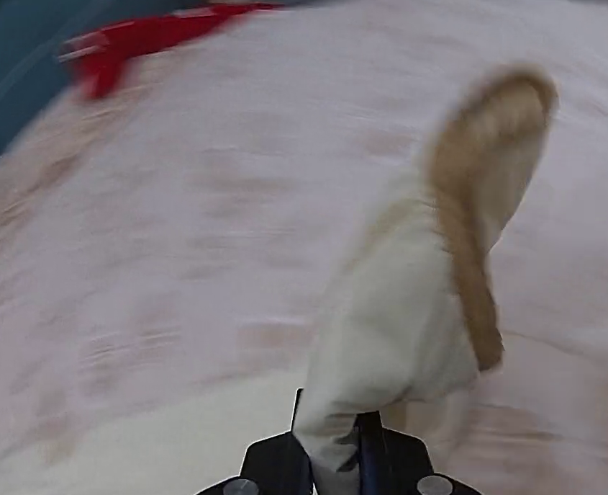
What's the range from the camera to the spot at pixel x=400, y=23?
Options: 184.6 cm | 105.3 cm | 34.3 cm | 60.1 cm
60.1 cm
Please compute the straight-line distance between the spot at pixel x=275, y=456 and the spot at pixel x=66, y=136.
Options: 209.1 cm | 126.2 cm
126.2 cm
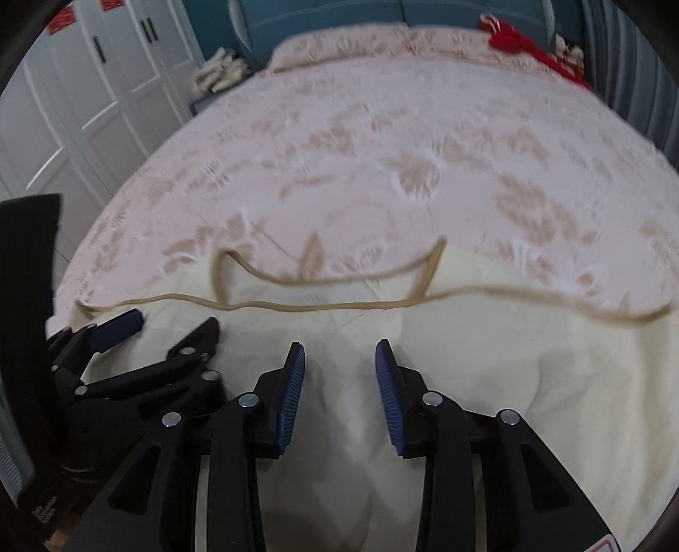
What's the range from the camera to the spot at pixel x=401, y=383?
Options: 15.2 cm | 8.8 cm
8.8 cm
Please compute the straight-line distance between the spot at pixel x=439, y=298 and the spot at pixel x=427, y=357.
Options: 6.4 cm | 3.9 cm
3.9 cm
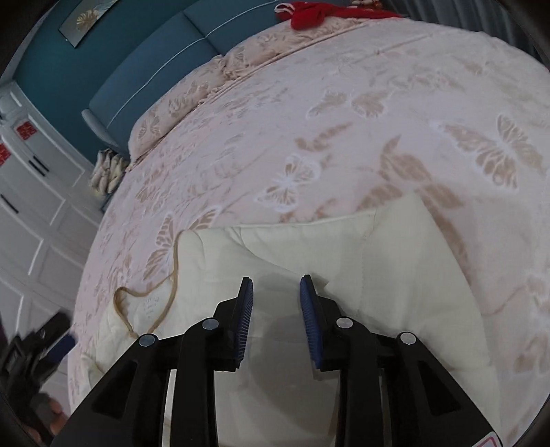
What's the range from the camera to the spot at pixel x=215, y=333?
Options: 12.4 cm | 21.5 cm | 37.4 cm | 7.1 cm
7.1 cm
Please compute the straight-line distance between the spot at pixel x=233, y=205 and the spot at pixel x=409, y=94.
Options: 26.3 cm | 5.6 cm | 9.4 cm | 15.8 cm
26.3 cm
